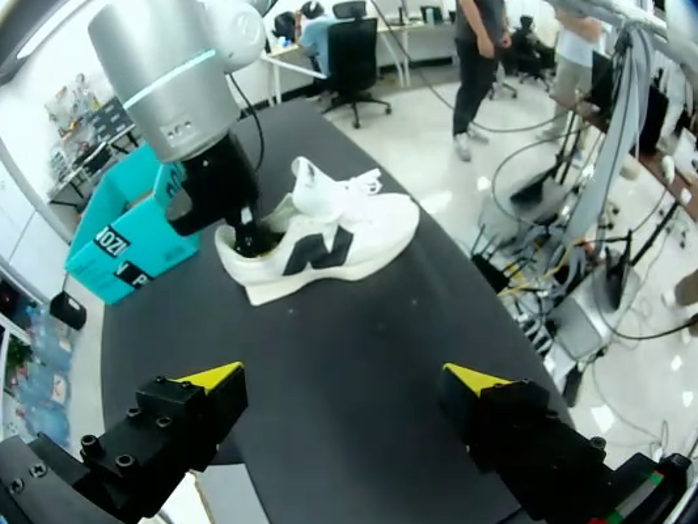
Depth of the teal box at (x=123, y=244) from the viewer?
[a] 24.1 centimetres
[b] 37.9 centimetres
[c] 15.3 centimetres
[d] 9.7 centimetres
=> [b] 37.9 centimetres
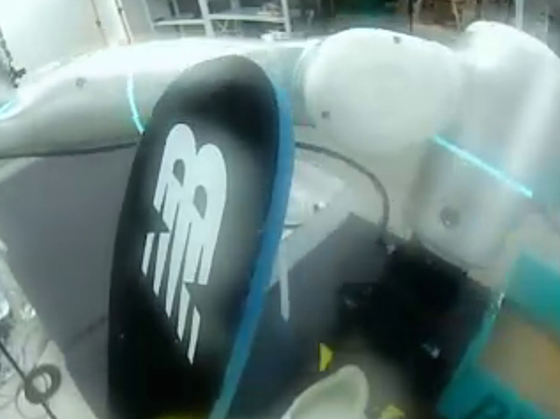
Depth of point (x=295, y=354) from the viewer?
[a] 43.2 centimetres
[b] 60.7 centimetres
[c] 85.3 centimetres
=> [b] 60.7 centimetres
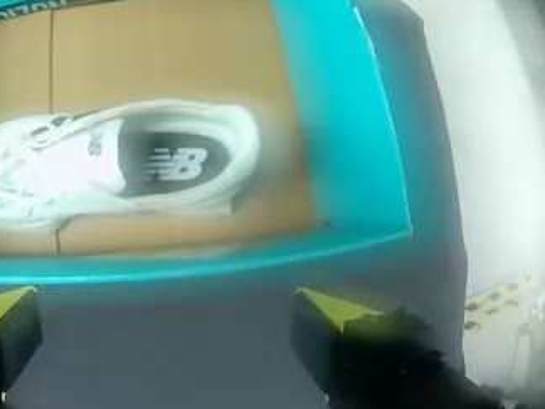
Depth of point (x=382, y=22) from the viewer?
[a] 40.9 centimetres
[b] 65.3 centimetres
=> [a] 40.9 centimetres
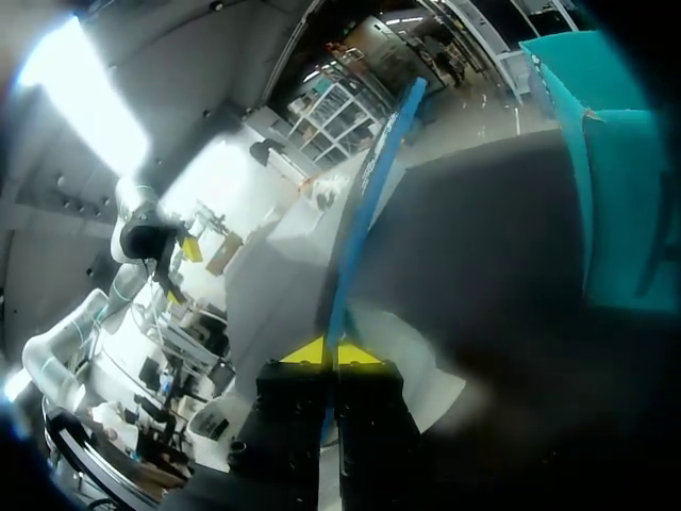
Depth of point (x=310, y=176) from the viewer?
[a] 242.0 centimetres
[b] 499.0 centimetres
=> [b] 499.0 centimetres
